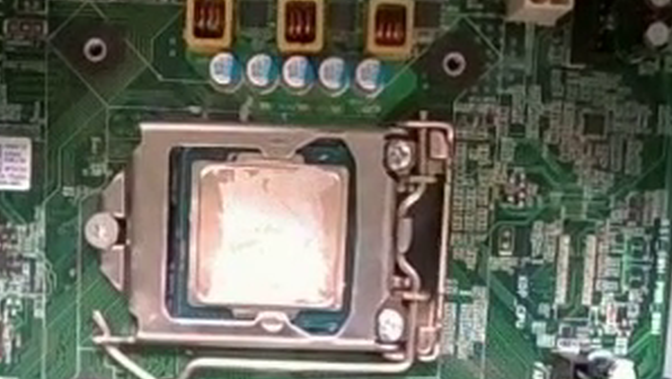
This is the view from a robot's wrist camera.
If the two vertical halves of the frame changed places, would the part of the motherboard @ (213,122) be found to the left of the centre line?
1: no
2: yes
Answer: 1: no
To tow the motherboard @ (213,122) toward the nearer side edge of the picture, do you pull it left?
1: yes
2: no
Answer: 1: yes
